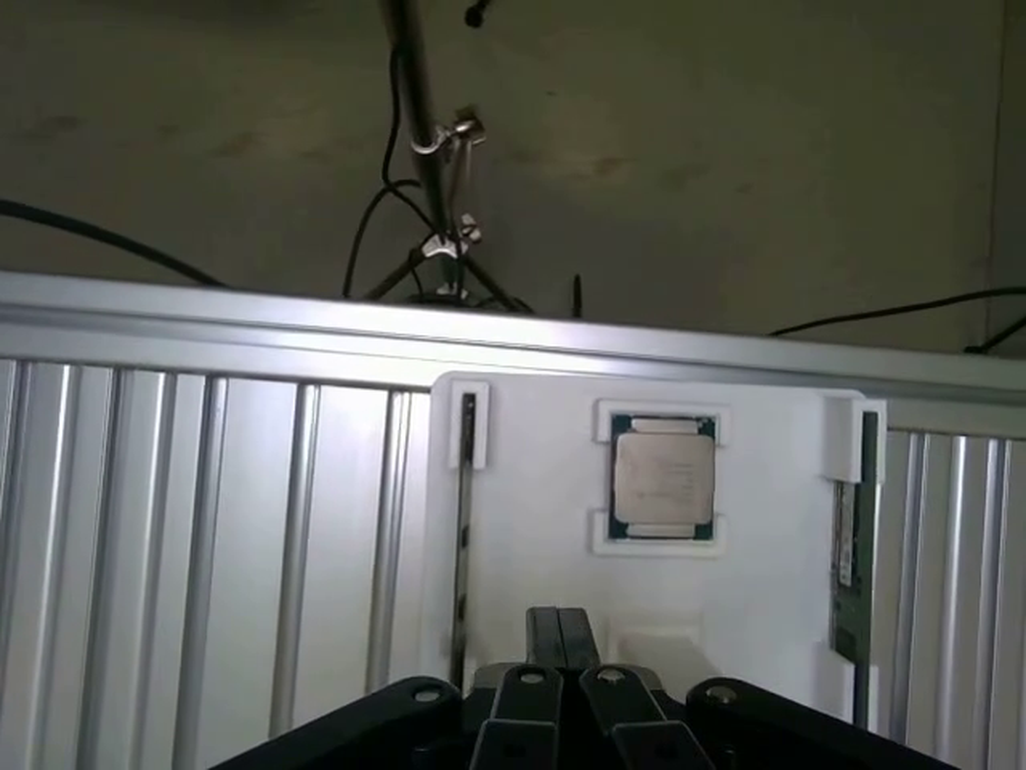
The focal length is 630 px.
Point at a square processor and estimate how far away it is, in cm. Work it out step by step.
Location: (664, 456)
Endpoints: (661, 537), (663, 417)
Size in the image = sqrt((663 - 661)**2 + (537 - 417)**2) = 120 px
Actual size ~ 5.0 cm
Depth = focal length * actual size / size in the image = 630 * 5.0 / 120 = 26.2 cm
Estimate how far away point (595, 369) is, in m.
0.286
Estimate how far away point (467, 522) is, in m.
0.266
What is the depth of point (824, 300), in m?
1.179
